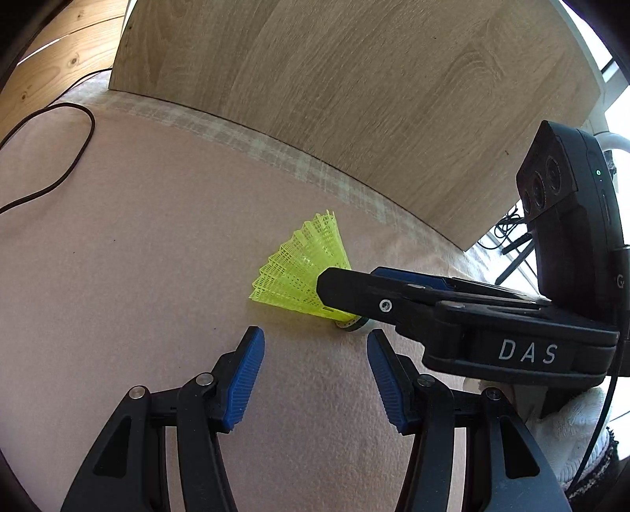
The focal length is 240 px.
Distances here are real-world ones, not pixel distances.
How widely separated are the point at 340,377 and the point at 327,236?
0.087m

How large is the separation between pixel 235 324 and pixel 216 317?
1.1 centimetres

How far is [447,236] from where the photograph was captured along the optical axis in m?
0.306

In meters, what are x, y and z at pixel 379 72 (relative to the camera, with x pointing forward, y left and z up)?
(0.163, -0.058, 0.180)

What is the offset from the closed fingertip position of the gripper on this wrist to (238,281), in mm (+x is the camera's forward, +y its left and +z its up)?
(9, 46, 27)

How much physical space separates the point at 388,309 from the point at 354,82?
20.4cm

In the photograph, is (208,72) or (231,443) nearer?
(231,443)

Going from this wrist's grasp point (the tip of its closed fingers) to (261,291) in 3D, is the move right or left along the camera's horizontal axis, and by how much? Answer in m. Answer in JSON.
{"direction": "left", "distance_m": 0.031}

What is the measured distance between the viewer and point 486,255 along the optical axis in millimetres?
384

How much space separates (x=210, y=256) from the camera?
5.39 inches

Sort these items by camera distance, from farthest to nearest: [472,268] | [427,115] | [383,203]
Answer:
[472,268] > [383,203] > [427,115]

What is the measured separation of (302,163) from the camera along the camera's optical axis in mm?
223

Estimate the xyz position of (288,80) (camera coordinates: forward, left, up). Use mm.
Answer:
(173, 26, 173)

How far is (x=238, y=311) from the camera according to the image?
131mm

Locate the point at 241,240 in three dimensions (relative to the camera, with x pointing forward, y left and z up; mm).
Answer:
(152, 49, 18)

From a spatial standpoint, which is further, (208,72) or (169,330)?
(208,72)

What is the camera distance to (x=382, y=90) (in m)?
0.177

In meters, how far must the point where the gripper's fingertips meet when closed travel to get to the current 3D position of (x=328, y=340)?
0.024

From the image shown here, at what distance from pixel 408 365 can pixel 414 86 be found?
0.767 feet

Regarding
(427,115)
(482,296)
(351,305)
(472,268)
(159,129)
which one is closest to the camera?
(482,296)

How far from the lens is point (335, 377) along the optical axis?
14.0 cm

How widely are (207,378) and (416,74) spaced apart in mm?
272

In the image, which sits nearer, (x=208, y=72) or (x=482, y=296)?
(x=482, y=296)

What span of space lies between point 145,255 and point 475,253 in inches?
17.14

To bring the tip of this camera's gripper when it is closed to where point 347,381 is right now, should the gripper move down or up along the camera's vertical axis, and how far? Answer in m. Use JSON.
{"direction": "down", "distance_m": 0.037}

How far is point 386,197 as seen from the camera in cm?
26.8

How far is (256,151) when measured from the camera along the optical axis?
20.0 centimetres
